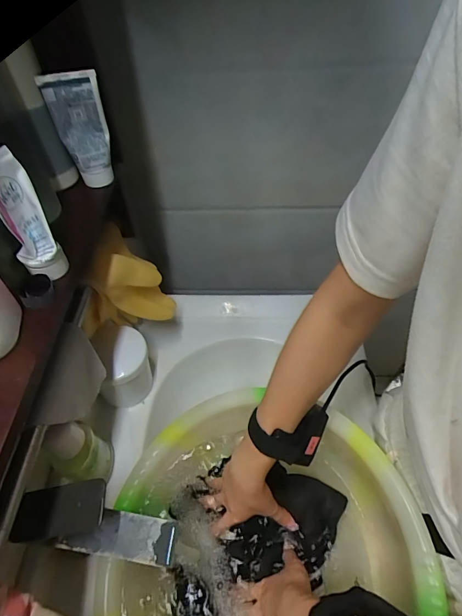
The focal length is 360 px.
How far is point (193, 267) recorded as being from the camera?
1.004 meters

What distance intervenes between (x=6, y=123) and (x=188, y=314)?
1.388 feet

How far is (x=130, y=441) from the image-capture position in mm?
589

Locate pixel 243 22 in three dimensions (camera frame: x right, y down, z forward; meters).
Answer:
(0.014, -0.314, 0.397)

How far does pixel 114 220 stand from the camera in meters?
0.500

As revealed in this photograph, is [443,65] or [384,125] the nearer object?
[443,65]

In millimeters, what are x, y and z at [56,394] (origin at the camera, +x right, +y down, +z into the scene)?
(-172, 85, 355)

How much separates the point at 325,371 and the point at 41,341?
261mm

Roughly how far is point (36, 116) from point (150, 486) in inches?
18.41

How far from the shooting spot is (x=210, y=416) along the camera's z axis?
0.527 metres

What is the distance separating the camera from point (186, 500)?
1.629ft

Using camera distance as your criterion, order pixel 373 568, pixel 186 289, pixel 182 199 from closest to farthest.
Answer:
pixel 373 568 < pixel 182 199 < pixel 186 289

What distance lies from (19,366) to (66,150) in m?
0.238

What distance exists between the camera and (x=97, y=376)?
0.431 m

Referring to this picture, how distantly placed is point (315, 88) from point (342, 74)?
0.048 metres

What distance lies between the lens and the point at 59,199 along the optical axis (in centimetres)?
39.5

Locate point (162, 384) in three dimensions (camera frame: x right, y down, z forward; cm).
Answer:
(-11.6, 12.9, 60.8)

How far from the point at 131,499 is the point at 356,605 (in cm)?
30.5

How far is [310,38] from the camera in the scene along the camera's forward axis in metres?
0.503

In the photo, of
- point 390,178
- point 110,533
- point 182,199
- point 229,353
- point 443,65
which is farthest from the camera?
point 182,199

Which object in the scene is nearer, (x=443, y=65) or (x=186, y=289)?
(x=443, y=65)

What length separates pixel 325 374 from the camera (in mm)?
363

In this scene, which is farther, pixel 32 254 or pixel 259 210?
pixel 259 210
